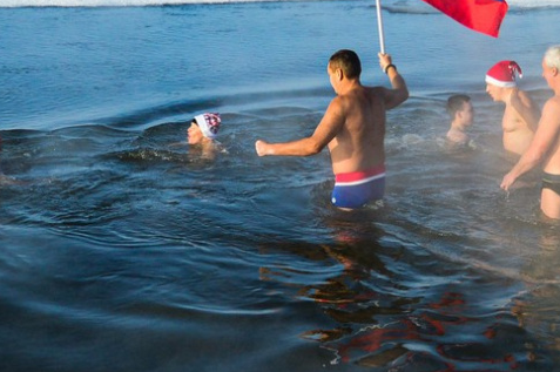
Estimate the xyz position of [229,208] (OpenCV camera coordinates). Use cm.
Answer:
(-42, 18, 787)

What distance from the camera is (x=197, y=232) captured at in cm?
725

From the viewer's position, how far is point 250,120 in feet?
35.2

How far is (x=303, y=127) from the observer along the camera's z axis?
10.6m

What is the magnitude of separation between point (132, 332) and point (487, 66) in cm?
923

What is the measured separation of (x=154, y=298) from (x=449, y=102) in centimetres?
456

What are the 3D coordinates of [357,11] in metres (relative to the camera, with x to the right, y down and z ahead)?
(1.58, -3.58, 18.40)

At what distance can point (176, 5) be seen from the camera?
1874cm

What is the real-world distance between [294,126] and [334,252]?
157 inches

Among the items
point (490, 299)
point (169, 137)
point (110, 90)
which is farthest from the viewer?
point (110, 90)

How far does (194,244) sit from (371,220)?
4.86 ft

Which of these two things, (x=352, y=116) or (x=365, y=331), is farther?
(x=352, y=116)

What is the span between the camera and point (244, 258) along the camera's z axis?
6.72 metres

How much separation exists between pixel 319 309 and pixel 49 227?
8.69ft

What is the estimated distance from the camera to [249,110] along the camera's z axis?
11.1 metres

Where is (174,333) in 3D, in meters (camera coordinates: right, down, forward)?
(-0.61, 0.86, 5.51)

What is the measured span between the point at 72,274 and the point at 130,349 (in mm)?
1279

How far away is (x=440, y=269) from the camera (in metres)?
6.41

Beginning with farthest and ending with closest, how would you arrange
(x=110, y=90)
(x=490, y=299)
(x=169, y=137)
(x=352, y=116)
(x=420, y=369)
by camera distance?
(x=110, y=90) > (x=169, y=137) > (x=352, y=116) > (x=490, y=299) > (x=420, y=369)

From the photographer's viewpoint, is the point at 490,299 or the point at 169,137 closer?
the point at 490,299

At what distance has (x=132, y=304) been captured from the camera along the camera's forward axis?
234 inches

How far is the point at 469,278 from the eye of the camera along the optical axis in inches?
245

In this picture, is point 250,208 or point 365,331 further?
point 250,208
